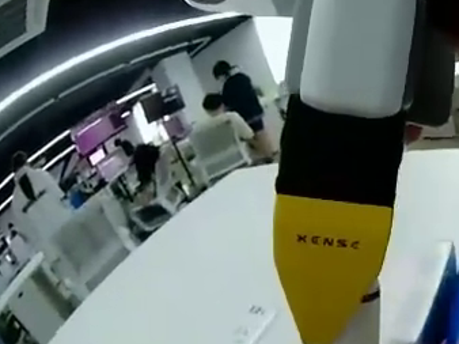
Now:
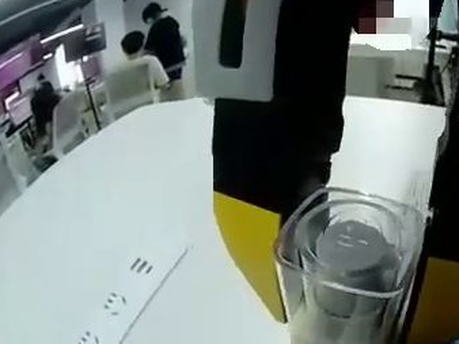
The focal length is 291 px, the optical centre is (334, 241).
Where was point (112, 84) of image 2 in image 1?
[198, 142]
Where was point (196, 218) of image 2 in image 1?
hidden
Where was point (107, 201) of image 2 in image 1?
[223, 261]
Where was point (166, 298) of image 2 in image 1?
[275, 330]
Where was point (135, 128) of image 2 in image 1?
[233, 194]
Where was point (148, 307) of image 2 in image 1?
[263, 336]
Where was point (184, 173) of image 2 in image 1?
hidden
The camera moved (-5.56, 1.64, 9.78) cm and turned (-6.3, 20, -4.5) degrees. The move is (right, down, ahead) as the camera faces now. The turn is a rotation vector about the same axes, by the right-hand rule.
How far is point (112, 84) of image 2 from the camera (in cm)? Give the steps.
Same point in image 1: (198, 142)
Lens distortion: too large to triangulate
Depth ≈ 165.5 cm
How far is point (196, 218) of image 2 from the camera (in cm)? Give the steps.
Same point in image 1: hidden, so can't triangulate
Depth ≈ 25.5 cm
